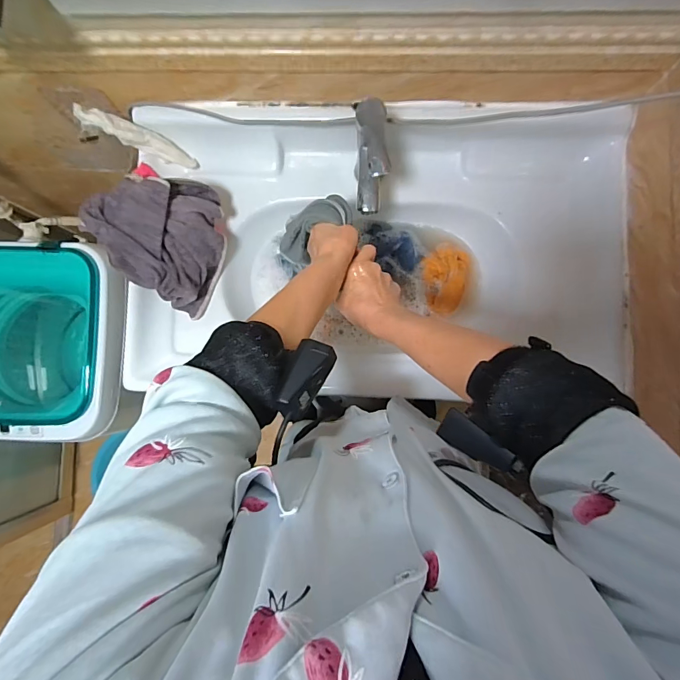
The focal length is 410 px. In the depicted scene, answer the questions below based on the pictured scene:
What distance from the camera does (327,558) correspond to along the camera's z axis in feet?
0.738

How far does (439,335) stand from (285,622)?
279 millimetres

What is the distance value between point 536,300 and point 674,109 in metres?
0.315

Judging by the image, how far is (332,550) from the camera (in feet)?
0.758

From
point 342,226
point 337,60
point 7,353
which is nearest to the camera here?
point 342,226

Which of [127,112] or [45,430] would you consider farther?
[45,430]

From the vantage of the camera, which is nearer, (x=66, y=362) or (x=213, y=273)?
(x=213, y=273)

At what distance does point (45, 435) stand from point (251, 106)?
2.375 feet

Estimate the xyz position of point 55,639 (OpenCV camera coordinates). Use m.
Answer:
(-0.118, 0.124, 0.169)

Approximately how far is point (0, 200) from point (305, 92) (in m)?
0.779

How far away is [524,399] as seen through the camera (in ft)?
0.980

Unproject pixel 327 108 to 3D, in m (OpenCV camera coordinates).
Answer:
(-0.020, -0.384, 0.677)

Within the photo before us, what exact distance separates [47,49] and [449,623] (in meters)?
0.828

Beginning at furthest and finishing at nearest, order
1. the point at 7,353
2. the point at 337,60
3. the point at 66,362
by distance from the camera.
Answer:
the point at 66,362 → the point at 7,353 → the point at 337,60

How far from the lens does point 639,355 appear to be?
2.039 ft

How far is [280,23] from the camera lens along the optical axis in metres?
0.529

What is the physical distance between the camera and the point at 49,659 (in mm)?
162

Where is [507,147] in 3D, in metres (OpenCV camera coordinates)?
(0.288, -0.329, 0.698)

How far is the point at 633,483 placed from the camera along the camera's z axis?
22.8cm

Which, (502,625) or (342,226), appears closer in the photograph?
(502,625)

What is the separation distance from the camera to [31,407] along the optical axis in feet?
3.106

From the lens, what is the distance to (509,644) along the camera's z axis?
176 mm

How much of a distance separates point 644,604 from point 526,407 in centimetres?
13.2
